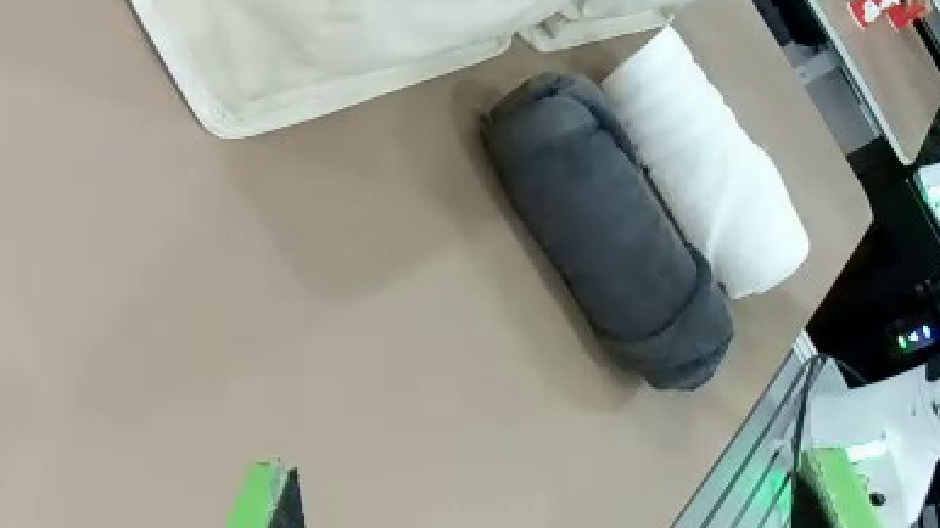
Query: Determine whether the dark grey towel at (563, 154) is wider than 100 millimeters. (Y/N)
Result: N
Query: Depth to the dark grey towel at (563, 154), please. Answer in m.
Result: 0.510 meters
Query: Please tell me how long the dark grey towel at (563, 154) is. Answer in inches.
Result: 8.2 inches
